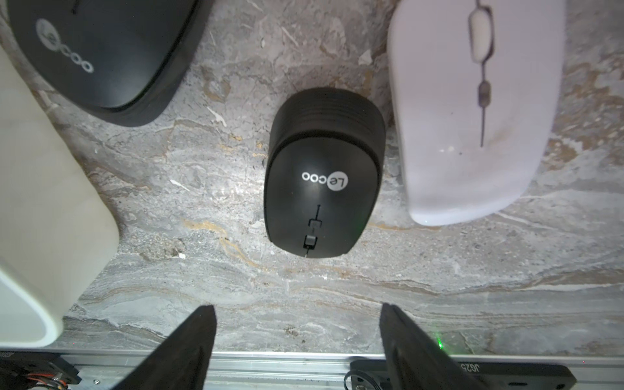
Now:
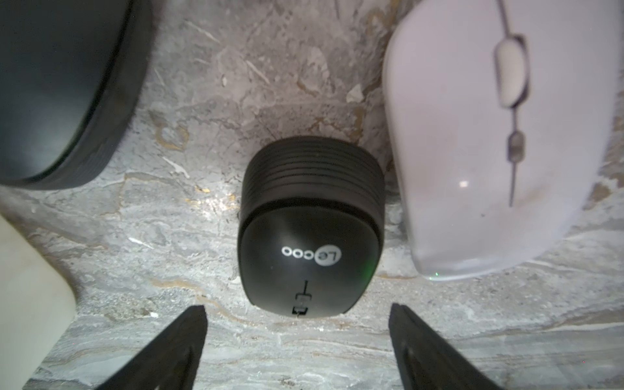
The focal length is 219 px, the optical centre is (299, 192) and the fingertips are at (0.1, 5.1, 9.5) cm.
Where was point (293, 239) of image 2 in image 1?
[311, 165]
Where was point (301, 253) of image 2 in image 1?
[317, 178]
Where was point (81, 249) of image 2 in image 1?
[129, 189]
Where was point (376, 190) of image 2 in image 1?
[378, 132]
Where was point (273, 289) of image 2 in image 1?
[290, 217]
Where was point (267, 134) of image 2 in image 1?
[293, 90]
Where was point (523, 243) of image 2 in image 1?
[497, 185]
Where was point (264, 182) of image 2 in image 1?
[290, 121]
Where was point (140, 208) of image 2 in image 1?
[183, 152]
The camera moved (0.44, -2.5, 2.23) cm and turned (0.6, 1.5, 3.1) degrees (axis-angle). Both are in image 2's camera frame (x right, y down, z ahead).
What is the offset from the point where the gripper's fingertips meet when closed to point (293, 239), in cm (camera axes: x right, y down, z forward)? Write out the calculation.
Same point in image 1: (311, 165)
Lens distortion: small
Without the rotation = (311, 165) rotated by (-0.6, -1.5, -3.1) degrees = (304, 167)
Shift in y = 167 − 239 = -72 px
Pixels from centre = 167 − 192 = -25 px
Depth = (focal length × move down − pixels from centre × move ahead) / shift = (219 × (-2.5) − (-25) × 2.23) / (-72) = (-547.5 − (-55.75)) / (-72) = -491.75 / (-72) = 6.8 cm
Right of the camera = (x − centre x) × depth / focal length = (293 − 299) × 6.8 / 219 = -0.2 cm
Down from the camera = (y − centre y) × depth / focal length = (239 − 192) × 6.8 / 219 = 1.5 cm
From the fingertips = (right, down, depth) − fingertips = (-0.2, 1.5, 6.8) − (0.1, 5.1, 9.5) = (-0.3, -3.6, -2.7) cm
Would closing now pinch that exact spot? no
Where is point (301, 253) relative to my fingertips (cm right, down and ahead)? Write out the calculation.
Same point in image 1: (317, 178)
Lens distortion: small
Without the rotation = (317, 178) rotated by (-0.6, -1.5, -3.1) degrees = (311, 180)
Shift in y = 180 − 253 = -73 px
Pixels from centre = 180 − 192 = -12 px
Depth = (focal length × move down − pixels from centre × move ahead) / shift = (219 × (-2.5) − (-12) × 2.23) / (-73) = (-547.5 − (-26.76)) / (-73) = -520.74 / (-73) = 7.1 cm
Right of the camera = (x − centre x) × depth / focal length = (301 − 299) × 7.1 / 219 = 0.1 cm
Down from the camera = (y − centre y) × depth / focal length = (253 − 192) × 7.1 / 219 = 2.0 cm
From the fingertips = (right, down, depth) − fingertips = (0.1, 2.0, 7.1) − (0.1, 5.1, 9.5) = (0.0, -3.1, -2.4) cm
Would closing now pinch that exact spot? no
